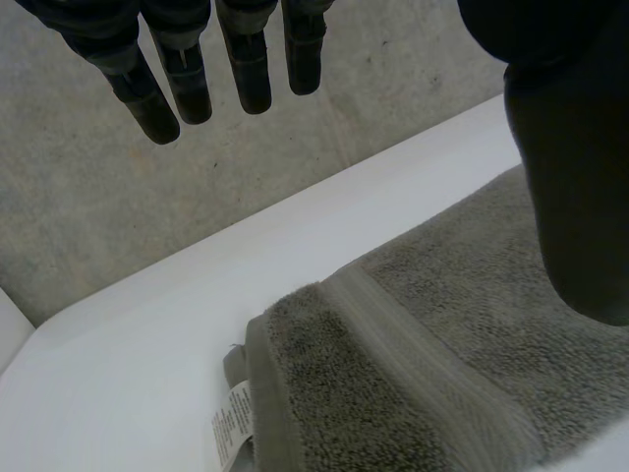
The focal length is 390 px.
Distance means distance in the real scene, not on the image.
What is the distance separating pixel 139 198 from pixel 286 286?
32.2cm

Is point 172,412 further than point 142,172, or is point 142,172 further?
point 142,172

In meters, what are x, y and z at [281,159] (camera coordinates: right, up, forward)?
(-0.057, 0.133, 0.646)

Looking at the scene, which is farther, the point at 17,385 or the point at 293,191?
the point at 293,191

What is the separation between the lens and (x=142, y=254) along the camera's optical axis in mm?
613

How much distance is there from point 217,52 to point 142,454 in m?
0.527

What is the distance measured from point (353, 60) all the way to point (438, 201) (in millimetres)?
322

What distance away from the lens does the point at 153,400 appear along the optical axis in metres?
0.319

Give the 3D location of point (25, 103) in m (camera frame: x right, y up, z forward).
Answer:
(-0.391, 0.183, 0.515)

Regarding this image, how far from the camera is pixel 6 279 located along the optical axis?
563 mm

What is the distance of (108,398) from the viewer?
0.341 meters

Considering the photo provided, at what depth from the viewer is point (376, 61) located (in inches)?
25.72

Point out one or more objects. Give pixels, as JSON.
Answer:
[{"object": "towel", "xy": [413, 354]}, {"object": "white label", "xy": [229, 428]}]

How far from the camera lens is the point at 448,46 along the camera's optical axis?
68.7cm

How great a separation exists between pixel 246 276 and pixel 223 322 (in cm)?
8.1

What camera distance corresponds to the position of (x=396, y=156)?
0.638m

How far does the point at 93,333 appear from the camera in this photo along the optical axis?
46.7 centimetres

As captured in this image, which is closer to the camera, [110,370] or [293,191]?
[110,370]
